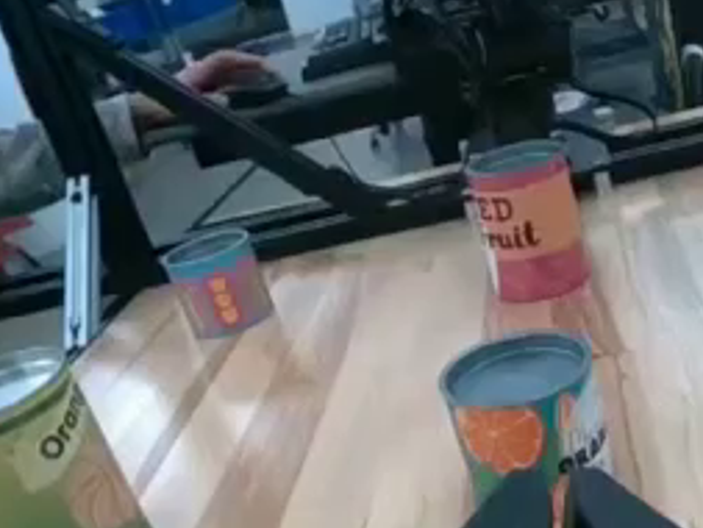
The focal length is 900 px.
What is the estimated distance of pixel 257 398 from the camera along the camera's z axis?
545 mm

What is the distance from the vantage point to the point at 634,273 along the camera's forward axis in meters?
0.549

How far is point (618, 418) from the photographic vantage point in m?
0.405

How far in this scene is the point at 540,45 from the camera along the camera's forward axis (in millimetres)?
692

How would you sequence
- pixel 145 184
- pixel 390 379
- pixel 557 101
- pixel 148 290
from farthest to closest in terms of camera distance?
pixel 145 184, pixel 148 290, pixel 557 101, pixel 390 379

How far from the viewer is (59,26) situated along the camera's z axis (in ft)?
2.531

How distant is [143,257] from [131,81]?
150 mm

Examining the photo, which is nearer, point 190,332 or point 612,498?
point 612,498

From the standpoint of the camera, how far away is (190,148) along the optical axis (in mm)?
935

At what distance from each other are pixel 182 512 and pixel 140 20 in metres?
3.267

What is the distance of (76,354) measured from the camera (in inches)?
28.42

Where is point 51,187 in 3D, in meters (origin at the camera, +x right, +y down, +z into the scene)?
(-0.249, -0.062, 0.814)

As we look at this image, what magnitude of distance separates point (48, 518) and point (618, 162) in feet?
1.680

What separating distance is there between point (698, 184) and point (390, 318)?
26.3 cm

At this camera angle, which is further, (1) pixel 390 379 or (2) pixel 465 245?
(2) pixel 465 245

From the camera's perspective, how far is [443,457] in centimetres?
42.1

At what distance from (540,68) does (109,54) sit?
13.51 inches

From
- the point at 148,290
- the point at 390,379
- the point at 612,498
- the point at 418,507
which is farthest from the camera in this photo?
the point at 148,290

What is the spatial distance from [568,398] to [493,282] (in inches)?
10.74

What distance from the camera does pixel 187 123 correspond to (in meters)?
0.804

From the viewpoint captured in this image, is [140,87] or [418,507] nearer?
[418,507]

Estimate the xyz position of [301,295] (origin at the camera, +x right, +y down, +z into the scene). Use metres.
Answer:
(-0.035, 0.025, 0.691)

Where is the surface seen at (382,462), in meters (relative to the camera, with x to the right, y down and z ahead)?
(0.016, 0.096, 0.433)
